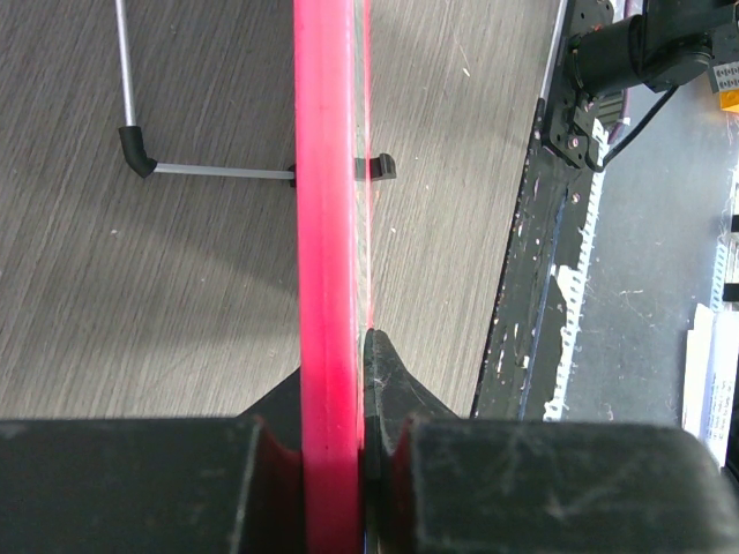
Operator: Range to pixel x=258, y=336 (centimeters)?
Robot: It's about 30.3 centimeters away.
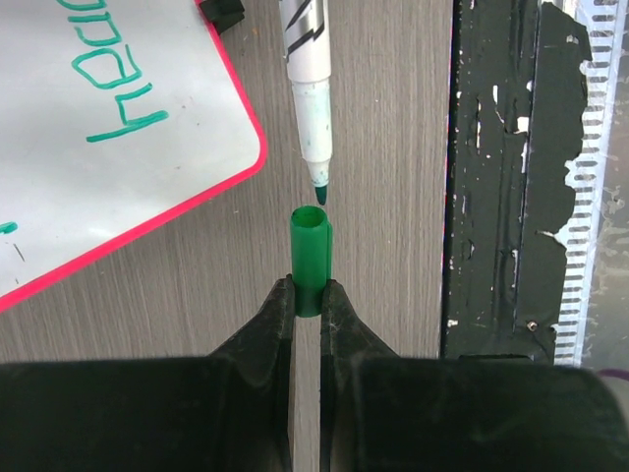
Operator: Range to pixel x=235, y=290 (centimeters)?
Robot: It's about 36.9 centimeters away.
